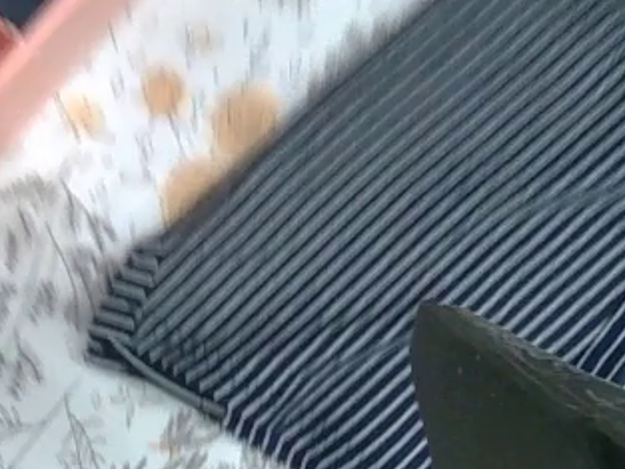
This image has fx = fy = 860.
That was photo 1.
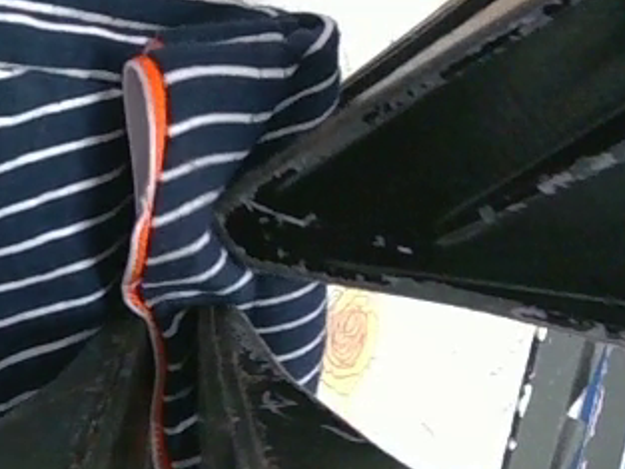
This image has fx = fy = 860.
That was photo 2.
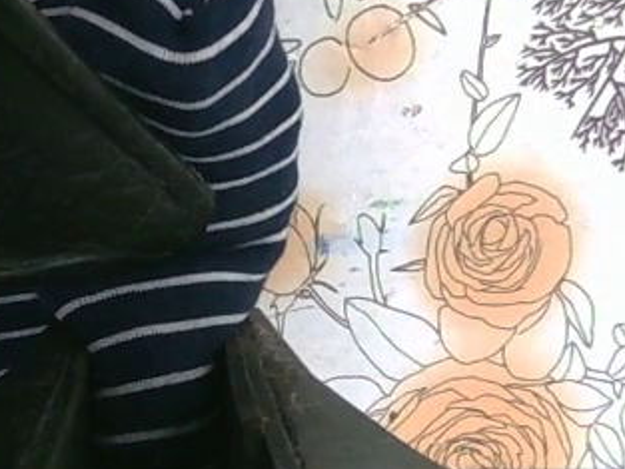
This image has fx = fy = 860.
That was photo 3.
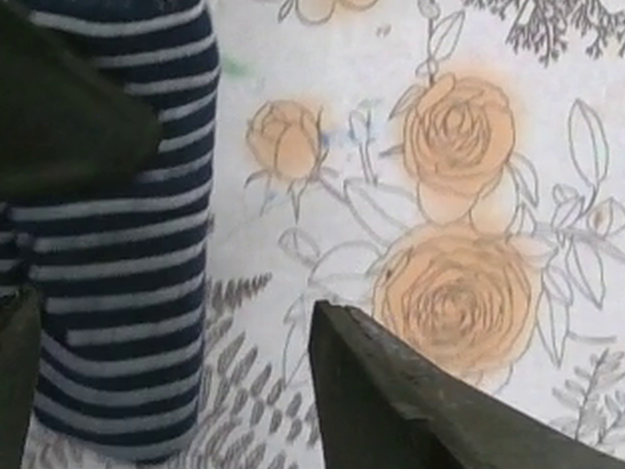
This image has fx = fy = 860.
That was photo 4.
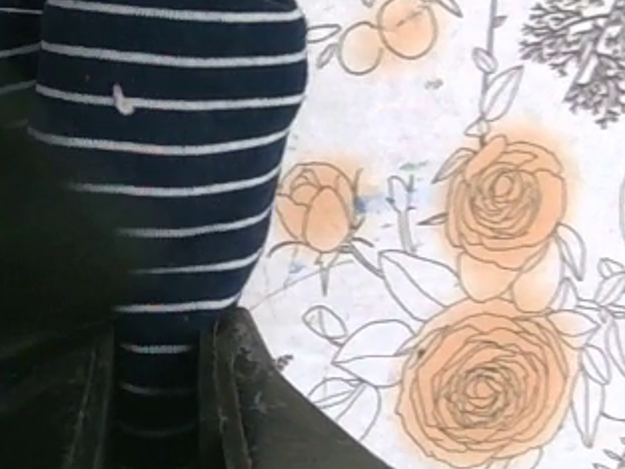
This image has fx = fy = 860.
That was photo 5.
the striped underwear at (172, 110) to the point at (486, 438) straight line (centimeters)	11.5
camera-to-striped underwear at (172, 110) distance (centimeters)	12.2
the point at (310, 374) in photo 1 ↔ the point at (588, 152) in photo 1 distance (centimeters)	15.2
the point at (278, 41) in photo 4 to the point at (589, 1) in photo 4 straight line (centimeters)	7.0
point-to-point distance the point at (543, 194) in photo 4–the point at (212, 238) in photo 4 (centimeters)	7.9
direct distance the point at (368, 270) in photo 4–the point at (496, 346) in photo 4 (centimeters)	3.7
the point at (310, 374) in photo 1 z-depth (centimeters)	36.8
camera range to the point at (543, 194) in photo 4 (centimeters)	21.2
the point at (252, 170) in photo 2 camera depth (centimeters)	14.1
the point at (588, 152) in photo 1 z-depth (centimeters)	38.7
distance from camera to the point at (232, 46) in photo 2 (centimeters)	13.5
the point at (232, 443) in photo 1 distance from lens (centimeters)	36.8
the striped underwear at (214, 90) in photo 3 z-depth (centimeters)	11.5
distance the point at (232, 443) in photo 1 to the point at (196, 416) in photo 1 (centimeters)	1.9
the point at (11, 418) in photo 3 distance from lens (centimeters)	8.6
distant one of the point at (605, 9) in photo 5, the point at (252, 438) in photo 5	point at (605, 9) in photo 5
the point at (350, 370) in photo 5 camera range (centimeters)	18.6
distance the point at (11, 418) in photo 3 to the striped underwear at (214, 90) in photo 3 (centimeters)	5.2
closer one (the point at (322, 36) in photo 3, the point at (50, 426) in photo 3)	point at (50, 426) in photo 3
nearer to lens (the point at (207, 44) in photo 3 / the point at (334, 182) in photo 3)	point at (207, 44) in photo 3
